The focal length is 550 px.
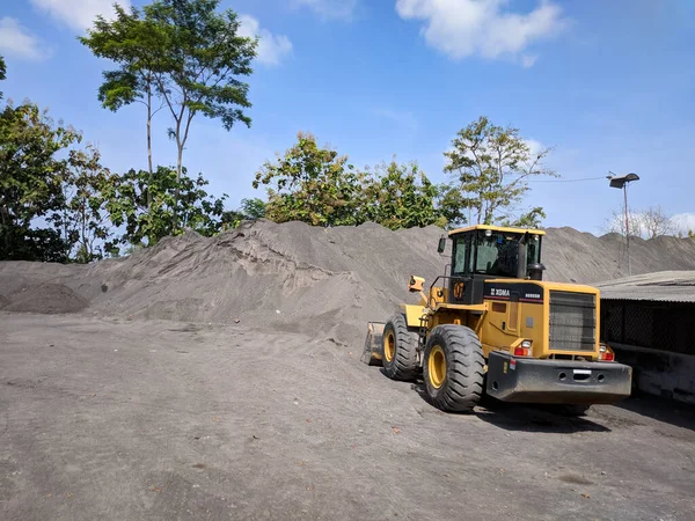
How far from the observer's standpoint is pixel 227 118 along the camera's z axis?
28953 millimetres

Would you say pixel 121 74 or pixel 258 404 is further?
pixel 121 74

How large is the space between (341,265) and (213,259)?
204 inches

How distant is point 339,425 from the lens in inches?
280

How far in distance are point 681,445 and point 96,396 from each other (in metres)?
8.01

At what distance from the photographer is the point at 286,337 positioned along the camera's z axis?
15227 mm

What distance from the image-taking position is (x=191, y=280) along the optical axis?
21.1 m

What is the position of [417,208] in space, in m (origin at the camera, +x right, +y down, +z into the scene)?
(4.33, -3.18, 34.00)

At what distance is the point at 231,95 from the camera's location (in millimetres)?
28062

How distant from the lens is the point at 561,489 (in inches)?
209

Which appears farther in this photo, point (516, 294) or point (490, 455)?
point (516, 294)

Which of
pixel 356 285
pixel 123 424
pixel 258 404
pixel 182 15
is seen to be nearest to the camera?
pixel 123 424

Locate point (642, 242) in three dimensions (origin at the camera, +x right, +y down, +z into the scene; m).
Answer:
(20.32, -1.24, 37.94)

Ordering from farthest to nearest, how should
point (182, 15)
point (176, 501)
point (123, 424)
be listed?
point (182, 15)
point (123, 424)
point (176, 501)

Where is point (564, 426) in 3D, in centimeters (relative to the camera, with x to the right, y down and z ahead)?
(323, 247, 818)

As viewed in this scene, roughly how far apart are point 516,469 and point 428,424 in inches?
72.4

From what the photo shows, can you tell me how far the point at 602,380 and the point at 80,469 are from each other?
6368mm

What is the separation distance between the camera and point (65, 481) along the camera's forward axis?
4.55 m

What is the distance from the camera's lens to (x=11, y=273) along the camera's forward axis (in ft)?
82.7

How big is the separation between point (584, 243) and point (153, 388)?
1293 inches

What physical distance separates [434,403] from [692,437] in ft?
12.1

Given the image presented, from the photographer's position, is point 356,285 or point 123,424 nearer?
point 123,424

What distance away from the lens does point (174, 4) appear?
26.8 meters
